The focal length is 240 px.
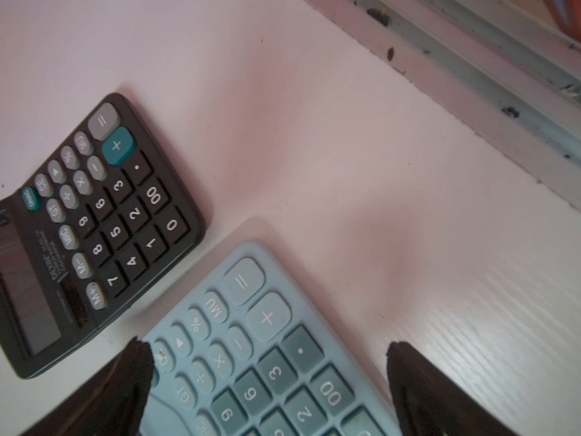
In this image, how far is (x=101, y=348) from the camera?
18.3cm

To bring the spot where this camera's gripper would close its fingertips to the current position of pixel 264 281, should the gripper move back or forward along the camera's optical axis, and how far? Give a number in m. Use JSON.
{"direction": "forward", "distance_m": 0.038}

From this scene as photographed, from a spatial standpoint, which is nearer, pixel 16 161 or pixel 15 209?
pixel 15 209

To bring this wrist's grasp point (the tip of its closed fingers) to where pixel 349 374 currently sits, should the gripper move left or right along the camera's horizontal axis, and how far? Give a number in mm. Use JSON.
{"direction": "right", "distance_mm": 35}

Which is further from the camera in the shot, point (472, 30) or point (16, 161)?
point (16, 161)

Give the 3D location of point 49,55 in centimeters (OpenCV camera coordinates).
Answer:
(-20.8, -13.1, 19.5)

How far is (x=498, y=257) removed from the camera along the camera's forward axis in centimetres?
11.7

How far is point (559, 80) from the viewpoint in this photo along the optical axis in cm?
12.2

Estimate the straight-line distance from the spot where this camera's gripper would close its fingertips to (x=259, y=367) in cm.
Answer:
4.1

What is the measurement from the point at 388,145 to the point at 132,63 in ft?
0.611

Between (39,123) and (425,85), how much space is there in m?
0.296

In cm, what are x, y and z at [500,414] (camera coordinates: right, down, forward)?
(9.4, 8.2, 11.7)

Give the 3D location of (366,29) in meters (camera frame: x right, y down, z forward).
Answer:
(0.040, -0.094, 0.133)

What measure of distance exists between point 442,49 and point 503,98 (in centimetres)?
3.7

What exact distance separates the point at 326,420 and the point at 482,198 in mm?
122

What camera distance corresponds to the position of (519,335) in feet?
0.376

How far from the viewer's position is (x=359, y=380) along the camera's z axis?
0.399ft

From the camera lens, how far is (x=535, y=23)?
0.409 ft

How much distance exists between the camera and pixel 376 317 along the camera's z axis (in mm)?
129

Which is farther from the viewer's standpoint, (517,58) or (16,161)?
(16,161)

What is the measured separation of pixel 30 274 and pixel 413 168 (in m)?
0.253

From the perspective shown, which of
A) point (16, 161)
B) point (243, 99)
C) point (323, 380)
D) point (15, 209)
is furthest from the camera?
point (16, 161)

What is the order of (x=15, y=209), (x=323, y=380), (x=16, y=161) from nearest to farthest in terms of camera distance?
(x=323, y=380) < (x=15, y=209) < (x=16, y=161)

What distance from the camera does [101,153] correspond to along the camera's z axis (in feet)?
0.517

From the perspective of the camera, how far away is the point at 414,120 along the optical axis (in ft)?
0.410

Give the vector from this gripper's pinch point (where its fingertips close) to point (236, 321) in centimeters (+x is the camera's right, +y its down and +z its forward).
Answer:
(-2.4, 0.2, 3.7)

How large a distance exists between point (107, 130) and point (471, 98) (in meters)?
0.213
